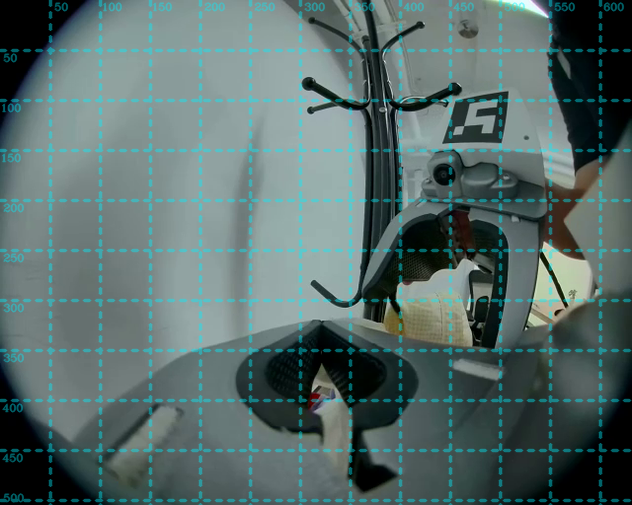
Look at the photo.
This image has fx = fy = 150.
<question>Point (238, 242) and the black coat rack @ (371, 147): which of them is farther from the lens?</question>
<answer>point (238, 242)</answer>
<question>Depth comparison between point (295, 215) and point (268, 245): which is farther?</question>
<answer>point (295, 215)</answer>
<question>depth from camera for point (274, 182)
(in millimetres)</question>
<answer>485 mm</answer>
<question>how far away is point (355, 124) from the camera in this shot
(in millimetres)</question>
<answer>1088 mm</answer>
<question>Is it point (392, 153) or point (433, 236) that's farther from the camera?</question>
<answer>point (392, 153)</answer>
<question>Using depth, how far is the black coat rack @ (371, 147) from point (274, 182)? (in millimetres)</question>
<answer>381 mm</answer>
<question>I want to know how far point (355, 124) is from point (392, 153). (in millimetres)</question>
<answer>1351 mm</answer>
